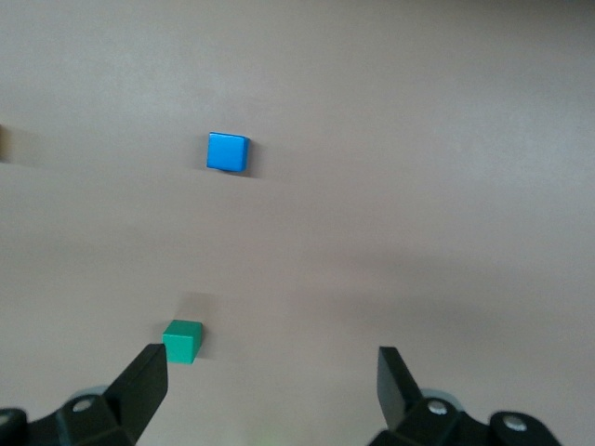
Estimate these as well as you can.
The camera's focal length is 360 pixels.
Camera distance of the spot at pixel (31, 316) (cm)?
59.8 cm
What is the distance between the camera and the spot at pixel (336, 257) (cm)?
58.5 cm
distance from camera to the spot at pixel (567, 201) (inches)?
22.5 in
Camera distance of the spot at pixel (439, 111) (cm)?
54.1 cm
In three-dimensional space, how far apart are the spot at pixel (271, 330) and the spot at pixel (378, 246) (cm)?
22.8 cm
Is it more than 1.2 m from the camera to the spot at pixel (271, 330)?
no
